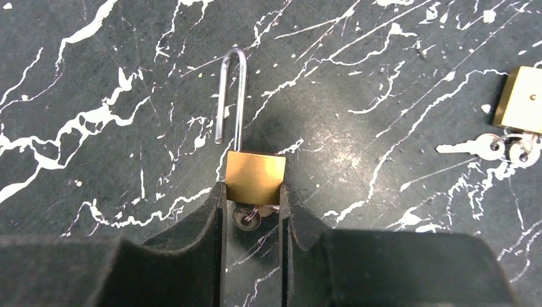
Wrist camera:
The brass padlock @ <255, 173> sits 0.14 meters from the camera.
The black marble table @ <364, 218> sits 0.16 meters from the camera.
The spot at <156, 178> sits 0.17 meters from the camera.
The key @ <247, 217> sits 0.15 meters from the camera.
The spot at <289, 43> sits 0.15 meters from the camera.
